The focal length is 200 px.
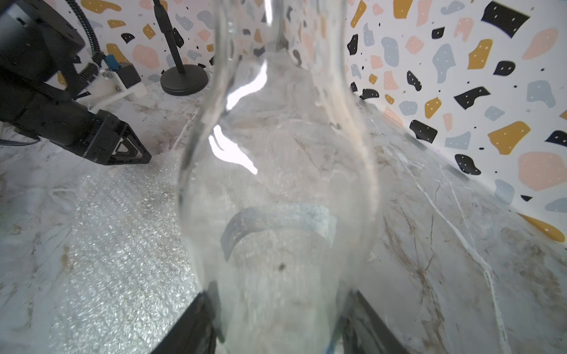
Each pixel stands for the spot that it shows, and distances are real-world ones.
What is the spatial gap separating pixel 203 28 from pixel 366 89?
0.474m

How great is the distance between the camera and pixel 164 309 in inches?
9.72

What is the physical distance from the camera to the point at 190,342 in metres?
0.063

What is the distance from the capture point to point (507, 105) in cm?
31.4

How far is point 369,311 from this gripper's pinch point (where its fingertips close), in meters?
0.040

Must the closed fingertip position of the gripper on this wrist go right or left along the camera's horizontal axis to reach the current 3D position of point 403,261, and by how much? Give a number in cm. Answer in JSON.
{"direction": "right", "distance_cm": 17.9}

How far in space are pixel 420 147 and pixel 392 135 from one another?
5.7cm

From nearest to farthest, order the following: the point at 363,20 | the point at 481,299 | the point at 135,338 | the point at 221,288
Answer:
the point at 221,288
the point at 135,338
the point at 481,299
the point at 363,20

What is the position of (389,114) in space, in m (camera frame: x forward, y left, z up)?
(0.475, -0.263, 0.136)

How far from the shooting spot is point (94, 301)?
24.9 cm

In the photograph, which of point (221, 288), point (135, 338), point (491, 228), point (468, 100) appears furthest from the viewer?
point (468, 100)

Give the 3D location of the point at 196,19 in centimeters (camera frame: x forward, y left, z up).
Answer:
(53.7, 22.4, 39.4)

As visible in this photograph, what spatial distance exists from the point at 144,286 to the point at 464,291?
42.7 centimetres

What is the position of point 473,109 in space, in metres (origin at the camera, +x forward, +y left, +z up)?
(0.350, -0.343, 0.108)

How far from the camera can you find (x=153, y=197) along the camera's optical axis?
33.2cm

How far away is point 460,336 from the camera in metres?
0.239

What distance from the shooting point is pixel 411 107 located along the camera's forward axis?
0.431 meters

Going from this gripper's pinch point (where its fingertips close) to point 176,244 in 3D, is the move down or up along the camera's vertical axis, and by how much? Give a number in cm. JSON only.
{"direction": "down", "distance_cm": 4.3}

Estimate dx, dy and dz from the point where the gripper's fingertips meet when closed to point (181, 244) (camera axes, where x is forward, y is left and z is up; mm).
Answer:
(195, 144, -44)

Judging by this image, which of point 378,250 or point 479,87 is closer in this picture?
point 378,250

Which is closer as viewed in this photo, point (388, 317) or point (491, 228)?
point (388, 317)

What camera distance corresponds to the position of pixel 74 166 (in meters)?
0.363

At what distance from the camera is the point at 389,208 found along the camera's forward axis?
33.2 cm

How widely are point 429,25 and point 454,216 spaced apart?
31.3 cm

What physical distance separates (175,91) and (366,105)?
0.466 m

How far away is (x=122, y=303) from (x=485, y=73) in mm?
614

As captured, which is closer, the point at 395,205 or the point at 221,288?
the point at 221,288
